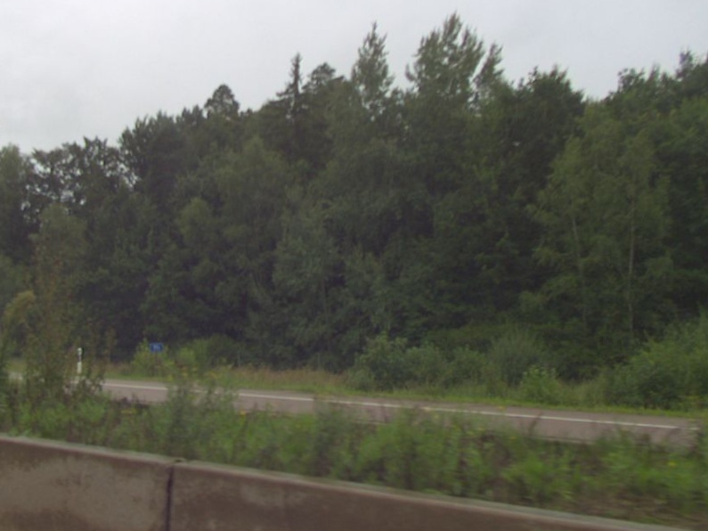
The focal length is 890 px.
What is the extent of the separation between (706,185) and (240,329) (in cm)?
2676

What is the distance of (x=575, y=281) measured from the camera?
41.5 meters

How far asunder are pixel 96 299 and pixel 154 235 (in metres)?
6.26

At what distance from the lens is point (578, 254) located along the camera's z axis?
4308 cm

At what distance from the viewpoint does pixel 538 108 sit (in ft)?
158

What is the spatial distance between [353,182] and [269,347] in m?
11.1

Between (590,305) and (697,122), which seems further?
(697,122)

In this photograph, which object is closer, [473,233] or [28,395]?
[28,395]

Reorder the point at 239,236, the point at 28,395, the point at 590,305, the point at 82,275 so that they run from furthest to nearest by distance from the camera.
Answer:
the point at 82,275, the point at 239,236, the point at 590,305, the point at 28,395

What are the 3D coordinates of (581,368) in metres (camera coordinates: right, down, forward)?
(9.52, 4.36, 41.01)

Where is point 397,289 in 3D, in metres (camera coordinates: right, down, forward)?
(2.23, 1.28, 49.95)

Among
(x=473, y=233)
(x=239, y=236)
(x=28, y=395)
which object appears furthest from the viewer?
(x=239, y=236)

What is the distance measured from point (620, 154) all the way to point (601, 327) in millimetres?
7705

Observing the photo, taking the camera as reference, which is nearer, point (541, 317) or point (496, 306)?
point (541, 317)

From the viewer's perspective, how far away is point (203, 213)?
191 feet

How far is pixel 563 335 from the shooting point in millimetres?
41854

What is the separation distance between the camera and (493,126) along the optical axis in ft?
154

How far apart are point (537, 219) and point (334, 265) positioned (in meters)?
11.3

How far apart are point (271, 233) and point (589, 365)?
22229 millimetres

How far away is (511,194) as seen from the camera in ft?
152

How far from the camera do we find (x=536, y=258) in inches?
1938

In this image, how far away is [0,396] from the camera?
259 inches

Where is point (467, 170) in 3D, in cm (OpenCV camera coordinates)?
(528, -447, 4574)
